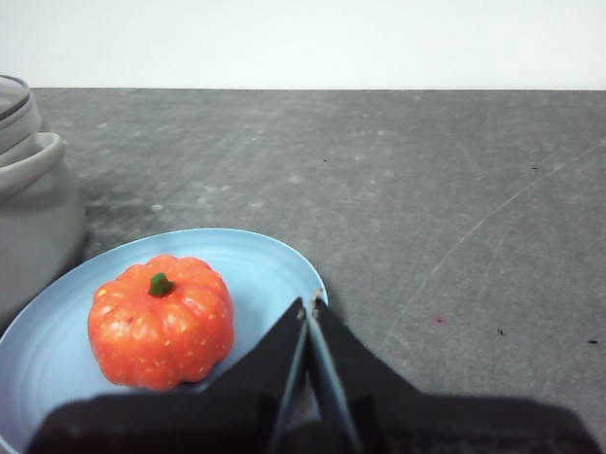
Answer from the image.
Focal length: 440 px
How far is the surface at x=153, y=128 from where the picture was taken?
646 mm

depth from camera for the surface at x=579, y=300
295 mm

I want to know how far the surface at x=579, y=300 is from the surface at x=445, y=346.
103 mm

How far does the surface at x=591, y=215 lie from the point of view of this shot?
378 mm

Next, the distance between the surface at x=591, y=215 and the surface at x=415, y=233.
154 mm

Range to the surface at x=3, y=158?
269 mm

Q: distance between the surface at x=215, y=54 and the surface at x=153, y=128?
222 mm

